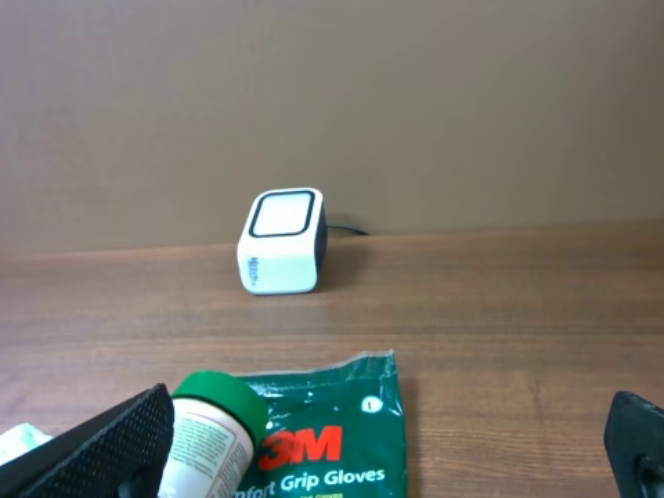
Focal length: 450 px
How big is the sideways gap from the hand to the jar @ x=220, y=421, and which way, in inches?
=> About 4.0 in left.
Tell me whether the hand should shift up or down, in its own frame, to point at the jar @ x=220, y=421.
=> For pointing at the jar @ x=220, y=421, the required vertical shift in the gripper frame is down.
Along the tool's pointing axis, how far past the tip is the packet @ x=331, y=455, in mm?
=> I'd say 135 mm.
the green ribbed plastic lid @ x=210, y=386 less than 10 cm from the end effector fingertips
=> No
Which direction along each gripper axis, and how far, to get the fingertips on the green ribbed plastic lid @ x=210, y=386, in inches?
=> It's 4.5 in left, 4.9 in down and 5.7 in forward.
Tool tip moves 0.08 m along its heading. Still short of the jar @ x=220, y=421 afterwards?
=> Yes
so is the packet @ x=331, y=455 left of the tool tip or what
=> Yes
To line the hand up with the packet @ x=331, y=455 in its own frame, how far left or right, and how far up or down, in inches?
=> In the gripper frame, pointing the fingers straight at the packet @ x=331, y=455 calls for a shift of 1.5 in left and 6.7 in down.
